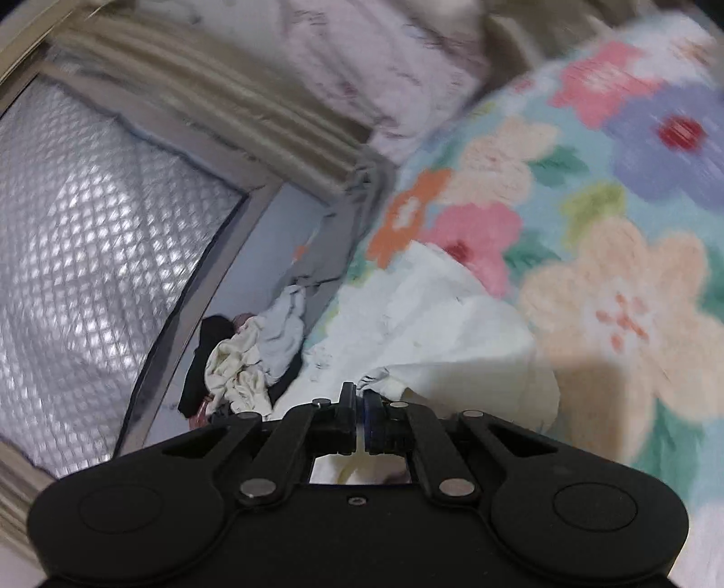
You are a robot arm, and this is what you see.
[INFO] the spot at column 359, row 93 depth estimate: 705 millimetres
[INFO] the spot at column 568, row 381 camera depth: 172 millimetres
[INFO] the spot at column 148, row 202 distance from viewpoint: 1086 millimetres
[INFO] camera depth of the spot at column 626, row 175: 183 millimetres
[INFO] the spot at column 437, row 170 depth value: 464 millimetres
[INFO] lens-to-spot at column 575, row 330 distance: 184 millimetres
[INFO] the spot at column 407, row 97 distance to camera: 518 millimetres
